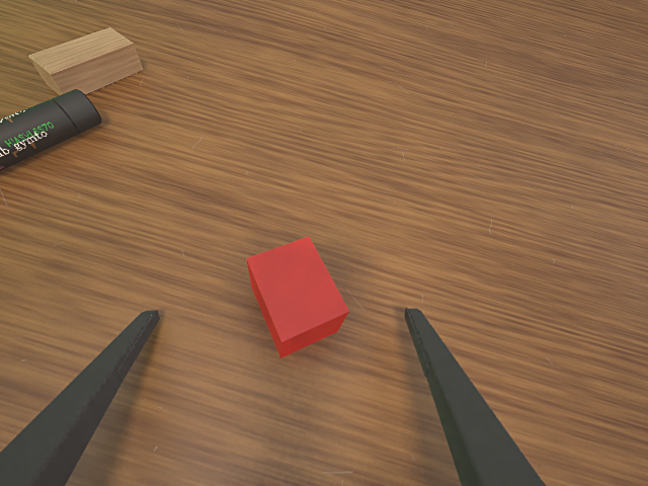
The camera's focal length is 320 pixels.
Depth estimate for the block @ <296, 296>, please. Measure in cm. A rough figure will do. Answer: 11cm or so.
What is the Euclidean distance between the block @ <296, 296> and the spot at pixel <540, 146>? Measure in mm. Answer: Best guess: 204mm.
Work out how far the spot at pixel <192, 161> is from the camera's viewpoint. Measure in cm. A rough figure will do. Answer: Somewhere near 17cm.
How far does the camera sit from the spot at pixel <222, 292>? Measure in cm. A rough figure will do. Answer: About 14cm.
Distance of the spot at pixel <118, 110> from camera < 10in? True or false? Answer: true
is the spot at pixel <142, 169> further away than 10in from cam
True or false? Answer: false
